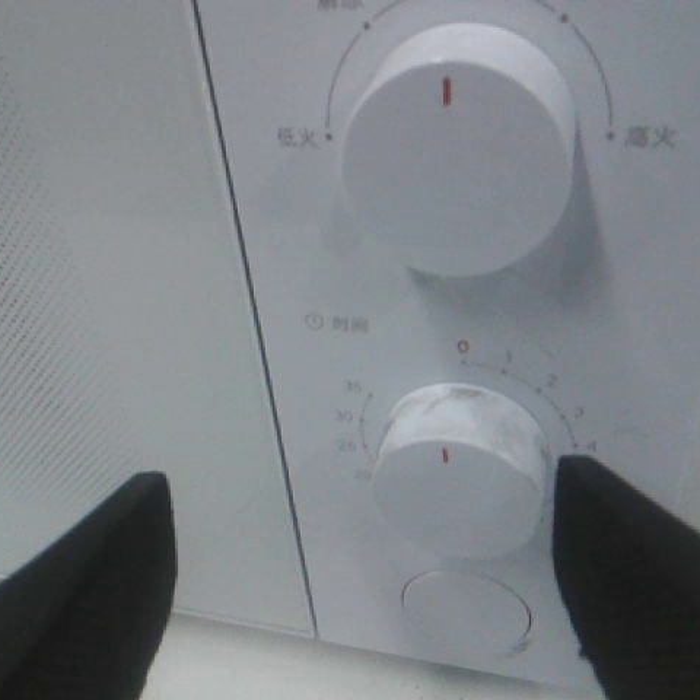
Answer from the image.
- Sideways, where's the round button @ (470,614) compared to the fingertips in m? Roughly is fine. Just the number. Use signs: + is right.
= 0.03
- Estimate how much forward motion is left before the fingertips come level with the round button @ (470,614). In m, please. Roughly is fine. Just the number.
= 0.06
- In the wrist image, what vertical offset does the round button @ (470,614) have from the end effector's pointing axis in m? Roughly is fine. Just the number. Positive means up.
= -0.06
